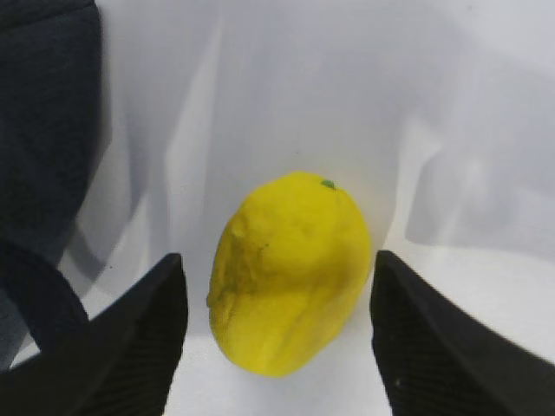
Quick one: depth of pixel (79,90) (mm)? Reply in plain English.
Depth: 195 millimetres.
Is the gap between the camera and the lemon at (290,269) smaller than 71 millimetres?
nope
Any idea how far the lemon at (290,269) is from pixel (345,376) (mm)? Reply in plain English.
My estimate is 63 millimetres.
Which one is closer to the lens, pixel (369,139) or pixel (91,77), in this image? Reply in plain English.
Pixel (369,139) is closest.
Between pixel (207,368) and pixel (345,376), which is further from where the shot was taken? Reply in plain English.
The more distant is pixel (207,368).
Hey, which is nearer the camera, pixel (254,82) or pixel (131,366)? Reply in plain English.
Going with pixel (131,366).
